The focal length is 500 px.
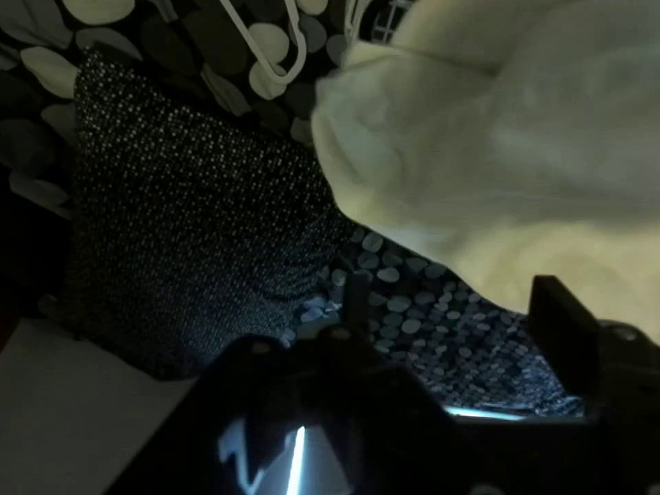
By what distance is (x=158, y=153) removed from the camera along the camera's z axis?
689 millimetres

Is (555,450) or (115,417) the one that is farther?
(115,417)

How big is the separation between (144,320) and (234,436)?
89.3 centimetres

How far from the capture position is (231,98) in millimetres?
727

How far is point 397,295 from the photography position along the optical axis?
40.45 inches

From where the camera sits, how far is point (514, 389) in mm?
1226

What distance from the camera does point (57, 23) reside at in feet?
2.179

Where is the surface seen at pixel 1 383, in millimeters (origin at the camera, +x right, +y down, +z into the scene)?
(-782, 326, 1245)

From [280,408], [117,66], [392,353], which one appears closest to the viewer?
[280,408]

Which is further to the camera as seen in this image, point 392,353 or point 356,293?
point 392,353

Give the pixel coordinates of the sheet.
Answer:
(531, 137)

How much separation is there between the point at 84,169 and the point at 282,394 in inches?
27.77

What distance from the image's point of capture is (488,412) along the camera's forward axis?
1.337 metres

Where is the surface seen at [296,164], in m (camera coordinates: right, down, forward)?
(-0.047, -0.118, 0.724)

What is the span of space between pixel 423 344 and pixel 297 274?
17.33 inches

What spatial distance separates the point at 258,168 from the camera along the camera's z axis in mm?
712

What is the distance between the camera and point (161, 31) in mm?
667

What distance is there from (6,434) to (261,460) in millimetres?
1339
